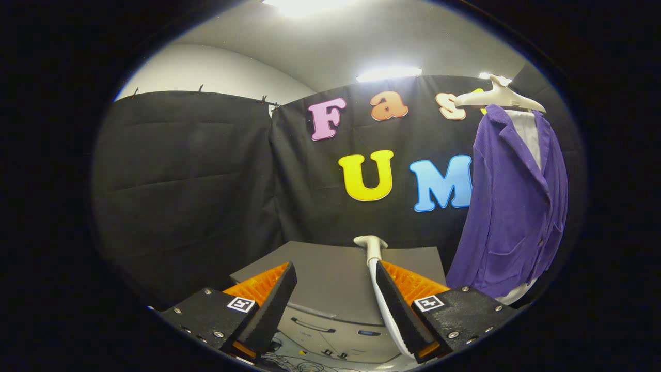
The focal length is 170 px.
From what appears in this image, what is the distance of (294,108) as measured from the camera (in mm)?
1050

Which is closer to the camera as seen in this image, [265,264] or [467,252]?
[467,252]

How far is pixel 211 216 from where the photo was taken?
0.68 meters

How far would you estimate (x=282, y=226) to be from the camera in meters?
1.04

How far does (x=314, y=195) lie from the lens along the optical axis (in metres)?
1.01

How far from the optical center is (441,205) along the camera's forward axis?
0.77 m

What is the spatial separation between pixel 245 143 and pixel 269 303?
1057mm

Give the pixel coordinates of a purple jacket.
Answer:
[511,206]

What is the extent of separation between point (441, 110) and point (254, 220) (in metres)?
1.32

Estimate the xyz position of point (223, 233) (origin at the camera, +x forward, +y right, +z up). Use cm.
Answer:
(72.1, -58.0, -24.1)

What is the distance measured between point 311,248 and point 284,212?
1.836 feet

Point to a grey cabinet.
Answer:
(335, 289)

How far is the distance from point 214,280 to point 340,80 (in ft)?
11.46

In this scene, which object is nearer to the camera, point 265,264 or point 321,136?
point 265,264

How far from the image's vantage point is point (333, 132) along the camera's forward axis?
976 millimetres

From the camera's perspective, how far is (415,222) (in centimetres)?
83.8

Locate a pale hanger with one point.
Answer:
(498, 98)

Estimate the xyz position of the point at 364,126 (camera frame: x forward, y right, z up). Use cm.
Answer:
(92.0, 17.7, 45.1)

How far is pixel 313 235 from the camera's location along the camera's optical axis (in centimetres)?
101.4

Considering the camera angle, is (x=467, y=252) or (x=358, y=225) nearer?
(x=467, y=252)

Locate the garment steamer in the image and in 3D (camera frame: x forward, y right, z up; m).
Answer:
(373, 248), at (0.423, 0.102, -0.170)

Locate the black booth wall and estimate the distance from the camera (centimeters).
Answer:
(196, 181), 62.2 centimeters
